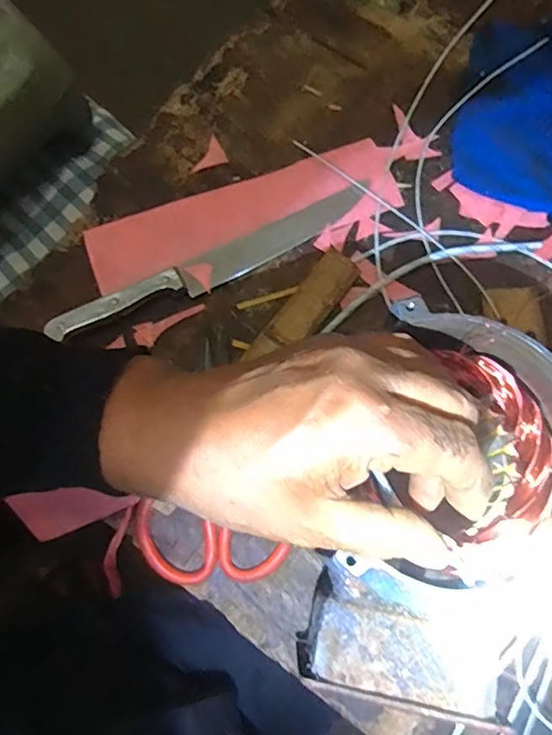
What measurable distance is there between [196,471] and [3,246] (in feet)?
1.93

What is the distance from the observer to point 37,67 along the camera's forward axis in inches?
23.08

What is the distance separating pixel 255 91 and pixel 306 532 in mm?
441

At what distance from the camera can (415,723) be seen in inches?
14.87

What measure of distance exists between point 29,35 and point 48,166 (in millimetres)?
157

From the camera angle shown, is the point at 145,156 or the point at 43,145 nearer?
the point at 145,156

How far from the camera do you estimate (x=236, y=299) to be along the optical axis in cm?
46.8

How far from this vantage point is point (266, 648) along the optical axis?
0.39m

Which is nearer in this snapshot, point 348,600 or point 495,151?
point 348,600

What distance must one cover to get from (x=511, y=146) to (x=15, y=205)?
0.56 meters

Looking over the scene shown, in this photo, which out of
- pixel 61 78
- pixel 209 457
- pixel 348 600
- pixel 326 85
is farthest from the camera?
pixel 61 78

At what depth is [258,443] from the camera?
208 millimetres

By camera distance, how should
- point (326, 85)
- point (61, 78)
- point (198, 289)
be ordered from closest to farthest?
1. point (198, 289)
2. point (326, 85)
3. point (61, 78)

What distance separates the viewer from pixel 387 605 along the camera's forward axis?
0.29 metres

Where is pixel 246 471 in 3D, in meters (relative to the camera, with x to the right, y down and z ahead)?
(-0.011, 0.039, 0.209)

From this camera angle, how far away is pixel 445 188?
0.49 meters

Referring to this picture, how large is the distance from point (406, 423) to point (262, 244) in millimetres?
306

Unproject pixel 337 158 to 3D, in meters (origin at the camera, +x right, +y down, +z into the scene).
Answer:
(0.055, -0.188, 0.505)

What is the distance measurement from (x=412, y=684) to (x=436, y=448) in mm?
144

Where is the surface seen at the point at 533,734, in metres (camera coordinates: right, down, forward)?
(0.169, 0.240, 0.367)

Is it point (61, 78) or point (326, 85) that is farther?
point (61, 78)

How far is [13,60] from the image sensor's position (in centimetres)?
58.0

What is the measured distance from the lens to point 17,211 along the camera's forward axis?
687 mm
